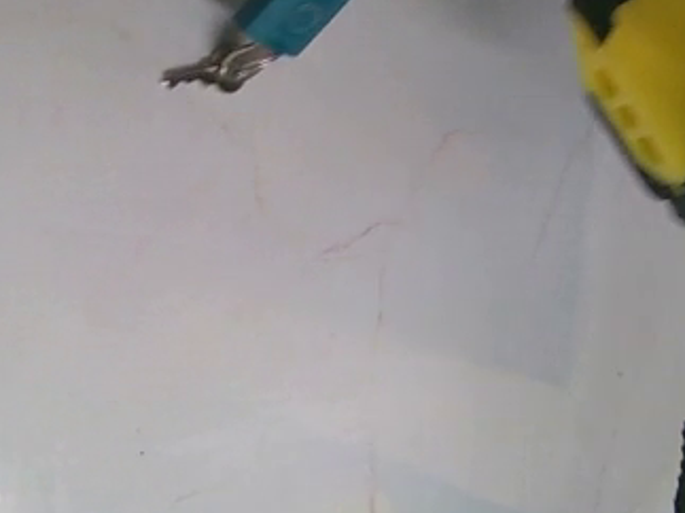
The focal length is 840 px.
Can you tell how far the point at (535, 473) is from the camera in mm?
Answer:
446 mm
From the camera's point of view, is the point at (331, 450) or the point at (671, 47) farther away?
Answer:
the point at (331, 450)
Under 100 mm from the camera, the point at (117, 60)?
Answer:
no
Could you check which is nearer to the camera, the point at (580, 170) or the point at (230, 37)?
Answer:
the point at (230, 37)
Estimate how far from the lens the point at (399, 130) is. (Unit: mm)
Answer:
305 mm
